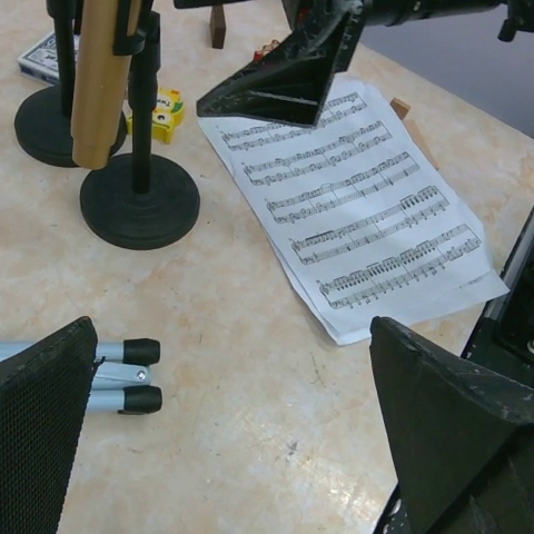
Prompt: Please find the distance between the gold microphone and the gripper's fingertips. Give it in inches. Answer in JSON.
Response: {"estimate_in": 8.5}

